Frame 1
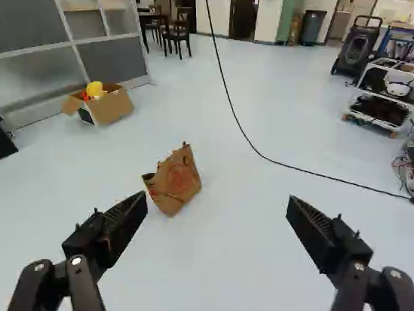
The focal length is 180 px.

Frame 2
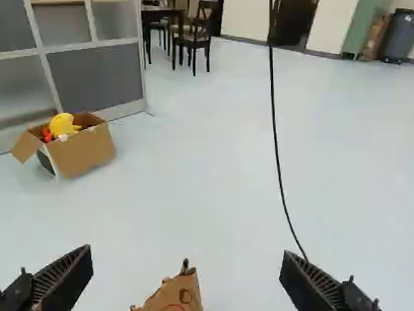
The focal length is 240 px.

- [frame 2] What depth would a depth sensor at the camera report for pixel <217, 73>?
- It's roughly 4.64 metres from the lens.
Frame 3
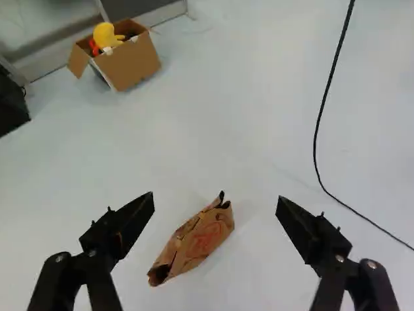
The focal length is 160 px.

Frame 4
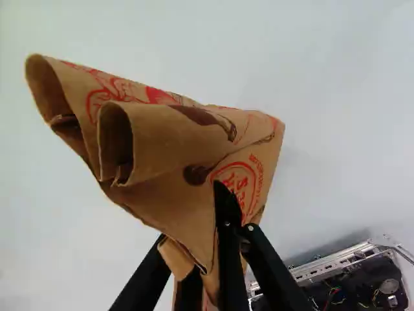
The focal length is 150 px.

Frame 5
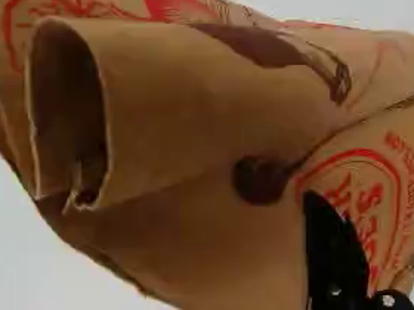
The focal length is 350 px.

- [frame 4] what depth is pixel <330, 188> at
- Roughly 0.58 metres from the viewpoint.
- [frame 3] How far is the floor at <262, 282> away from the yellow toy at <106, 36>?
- About 1.80 metres.
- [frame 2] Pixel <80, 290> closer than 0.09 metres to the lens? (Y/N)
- N
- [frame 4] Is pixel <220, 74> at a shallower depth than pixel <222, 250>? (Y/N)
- N
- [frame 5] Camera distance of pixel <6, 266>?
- That's 1.17 metres.
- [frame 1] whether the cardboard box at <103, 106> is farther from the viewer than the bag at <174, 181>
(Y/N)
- Y
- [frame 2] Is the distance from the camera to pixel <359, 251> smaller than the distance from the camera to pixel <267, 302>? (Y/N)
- N
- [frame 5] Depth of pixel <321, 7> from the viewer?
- The depth is 0.70 metres.
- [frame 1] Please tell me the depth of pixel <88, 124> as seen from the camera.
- It's about 2.12 metres away.
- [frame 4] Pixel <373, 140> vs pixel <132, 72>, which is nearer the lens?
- The nearer one is pixel <373, 140>.
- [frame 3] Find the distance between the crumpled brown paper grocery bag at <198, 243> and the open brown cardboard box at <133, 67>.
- Just about 1.43 metres.
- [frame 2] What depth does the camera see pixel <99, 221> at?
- Roughly 1.38 metres.
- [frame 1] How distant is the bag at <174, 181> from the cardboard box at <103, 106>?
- About 1.42 metres.
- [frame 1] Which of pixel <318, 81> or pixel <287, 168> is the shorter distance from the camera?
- Pixel <287, 168> is nearer the lens.
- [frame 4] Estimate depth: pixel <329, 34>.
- About 0.50 metres.
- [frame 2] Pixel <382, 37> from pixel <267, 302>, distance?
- About 6.48 metres, straight-line.
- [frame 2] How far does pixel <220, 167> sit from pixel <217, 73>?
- Just about 3.05 metres.
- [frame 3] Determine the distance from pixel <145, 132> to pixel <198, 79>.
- Looks like 0.70 metres.
